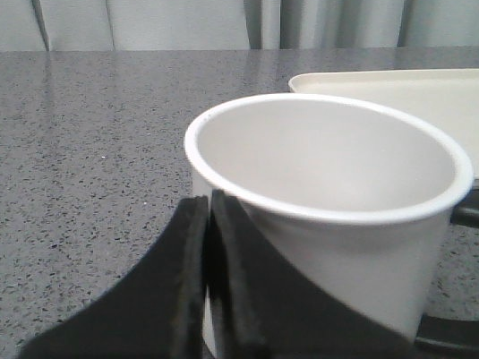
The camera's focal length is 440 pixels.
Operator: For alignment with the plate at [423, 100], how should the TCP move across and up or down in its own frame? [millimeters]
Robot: 210 millimeters to the right, 55 millimeters down
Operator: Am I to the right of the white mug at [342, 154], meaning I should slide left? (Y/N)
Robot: N
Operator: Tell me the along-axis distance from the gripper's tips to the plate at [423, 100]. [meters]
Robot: 0.309 meters
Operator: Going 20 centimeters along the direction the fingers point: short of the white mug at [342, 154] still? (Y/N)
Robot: N
